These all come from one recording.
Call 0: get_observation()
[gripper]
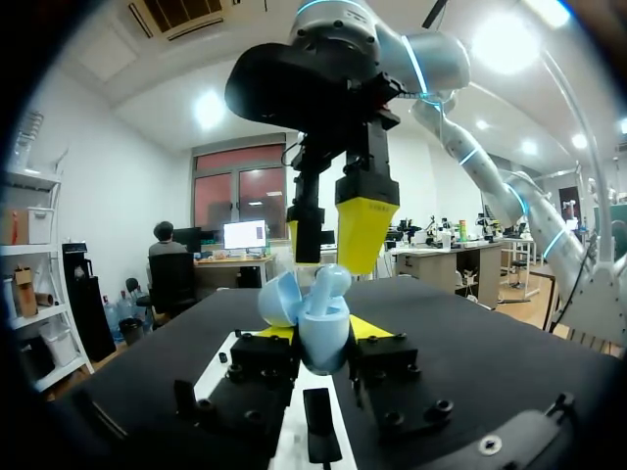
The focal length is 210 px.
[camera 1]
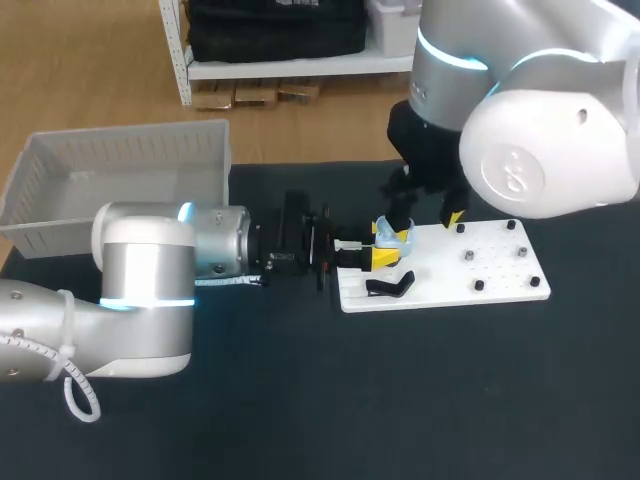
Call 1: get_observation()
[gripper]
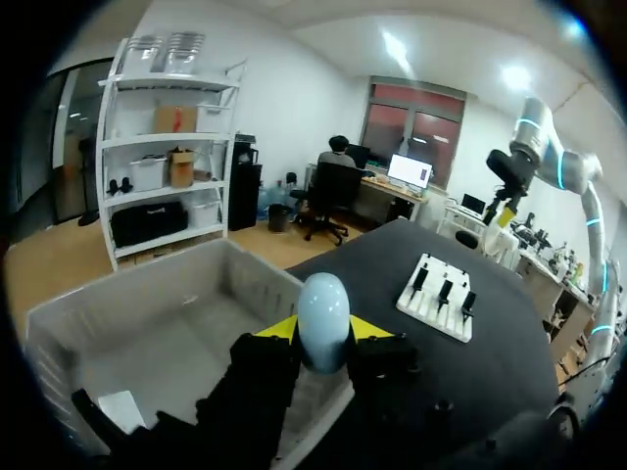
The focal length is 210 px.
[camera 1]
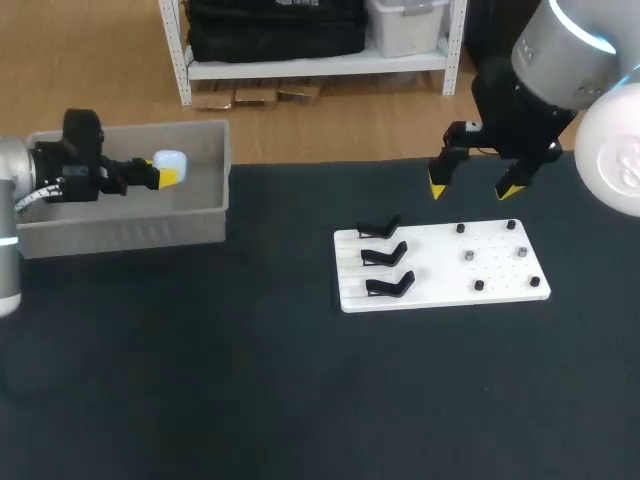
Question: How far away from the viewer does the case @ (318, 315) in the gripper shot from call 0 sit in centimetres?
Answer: 8

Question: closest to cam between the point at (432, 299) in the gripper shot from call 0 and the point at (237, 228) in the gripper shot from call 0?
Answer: point at (432, 299) in the gripper shot from call 0

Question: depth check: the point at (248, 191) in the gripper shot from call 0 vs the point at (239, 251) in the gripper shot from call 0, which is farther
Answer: point at (248, 191) in the gripper shot from call 0

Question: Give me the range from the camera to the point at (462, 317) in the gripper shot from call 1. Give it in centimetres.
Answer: 30

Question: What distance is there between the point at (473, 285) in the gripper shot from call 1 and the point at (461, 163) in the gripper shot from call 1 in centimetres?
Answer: 266

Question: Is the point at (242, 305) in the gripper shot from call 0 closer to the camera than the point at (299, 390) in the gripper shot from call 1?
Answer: no

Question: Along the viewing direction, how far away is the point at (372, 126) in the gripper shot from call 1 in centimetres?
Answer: 305

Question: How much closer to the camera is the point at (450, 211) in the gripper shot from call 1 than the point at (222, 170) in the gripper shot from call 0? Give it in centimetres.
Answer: 74

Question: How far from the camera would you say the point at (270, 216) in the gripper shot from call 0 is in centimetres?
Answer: 292

